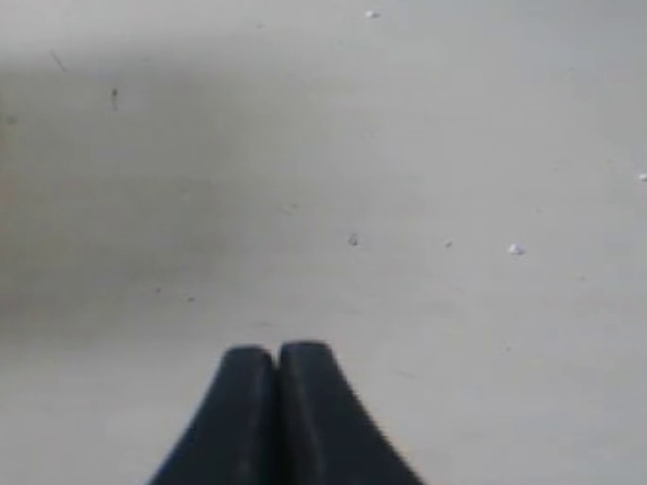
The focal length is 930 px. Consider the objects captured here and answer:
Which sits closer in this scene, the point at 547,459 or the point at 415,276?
the point at 547,459

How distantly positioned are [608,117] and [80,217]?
0.290 meters

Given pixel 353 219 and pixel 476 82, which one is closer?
pixel 353 219

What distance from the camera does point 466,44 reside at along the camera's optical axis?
58.4 cm

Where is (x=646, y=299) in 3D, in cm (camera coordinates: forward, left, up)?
(40.5, -13.5, -2.3)

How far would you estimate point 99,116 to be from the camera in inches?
19.89

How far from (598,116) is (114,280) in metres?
0.284

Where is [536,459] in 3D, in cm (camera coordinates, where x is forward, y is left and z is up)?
(33.7, -7.4, -7.5)

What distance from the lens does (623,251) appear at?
0.428 meters

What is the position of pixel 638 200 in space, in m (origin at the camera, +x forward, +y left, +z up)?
(0.459, -0.151, 0.021)

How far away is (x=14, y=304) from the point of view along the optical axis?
387mm

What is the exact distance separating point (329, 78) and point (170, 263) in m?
0.185

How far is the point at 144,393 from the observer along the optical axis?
35.2cm

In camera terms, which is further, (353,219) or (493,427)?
(353,219)

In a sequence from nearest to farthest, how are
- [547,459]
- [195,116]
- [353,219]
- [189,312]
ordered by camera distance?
[547,459] < [189,312] < [353,219] < [195,116]

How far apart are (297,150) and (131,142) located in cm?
8.8

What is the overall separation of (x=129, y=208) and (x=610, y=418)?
22.9cm

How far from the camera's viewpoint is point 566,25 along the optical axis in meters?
0.610

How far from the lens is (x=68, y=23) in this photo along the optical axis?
0.593 metres

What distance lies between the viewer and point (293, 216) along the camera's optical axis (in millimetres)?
441

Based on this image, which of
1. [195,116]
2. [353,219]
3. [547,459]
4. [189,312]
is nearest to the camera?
[547,459]

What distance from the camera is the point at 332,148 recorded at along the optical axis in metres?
0.487
